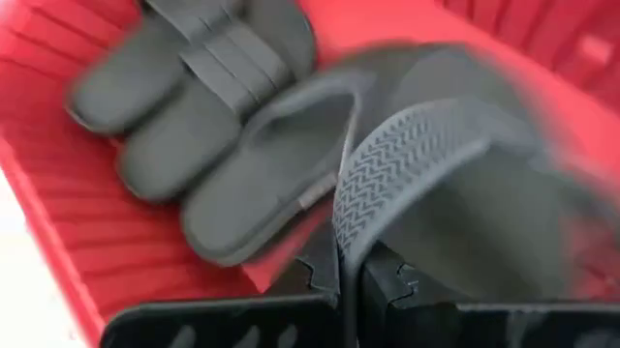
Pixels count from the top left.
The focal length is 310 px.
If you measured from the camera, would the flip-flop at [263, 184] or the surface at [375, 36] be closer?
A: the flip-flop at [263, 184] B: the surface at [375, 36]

A: the flip-flop at [263, 184]

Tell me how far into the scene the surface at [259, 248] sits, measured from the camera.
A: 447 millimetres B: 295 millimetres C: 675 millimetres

B: 295 millimetres

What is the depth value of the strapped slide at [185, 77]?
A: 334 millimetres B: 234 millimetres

A: 334 millimetres

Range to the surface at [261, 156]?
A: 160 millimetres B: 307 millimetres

B: 307 millimetres

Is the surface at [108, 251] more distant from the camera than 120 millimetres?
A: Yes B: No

A: Yes

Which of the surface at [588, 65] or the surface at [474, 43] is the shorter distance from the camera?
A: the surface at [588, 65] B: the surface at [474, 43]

A: the surface at [588, 65]

